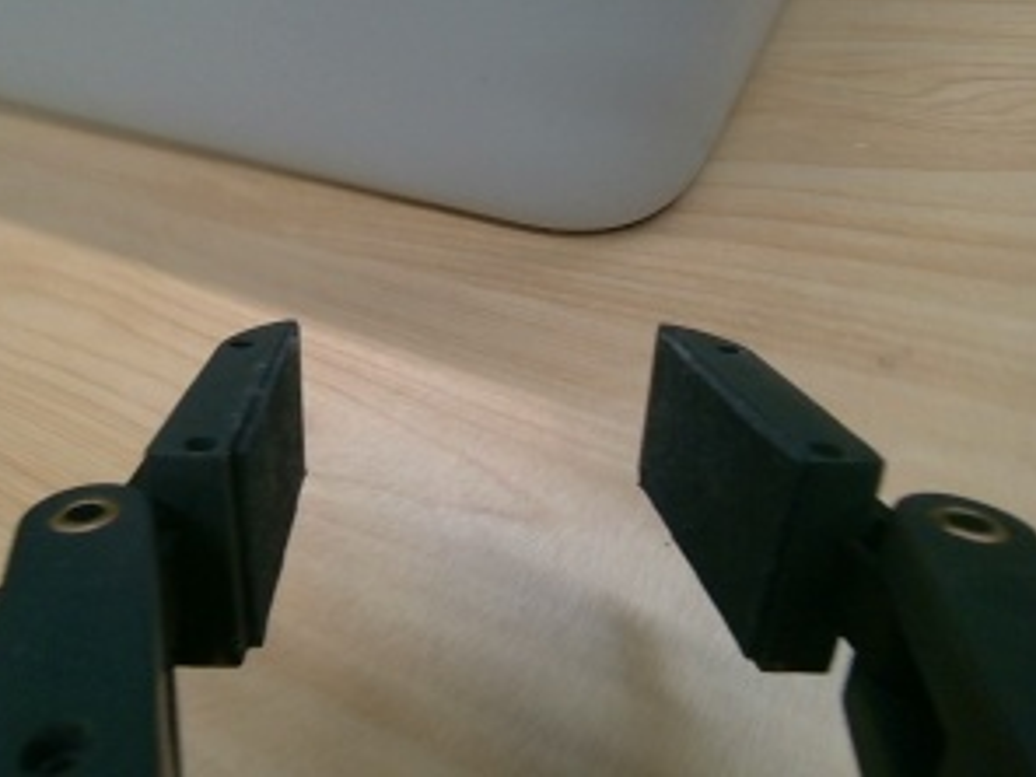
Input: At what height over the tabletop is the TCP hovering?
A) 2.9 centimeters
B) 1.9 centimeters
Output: A) 2.9 centimeters
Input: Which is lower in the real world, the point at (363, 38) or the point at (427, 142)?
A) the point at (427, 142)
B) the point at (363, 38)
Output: A) the point at (427, 142)
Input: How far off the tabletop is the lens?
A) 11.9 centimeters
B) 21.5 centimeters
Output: A) 11.9 centimeters
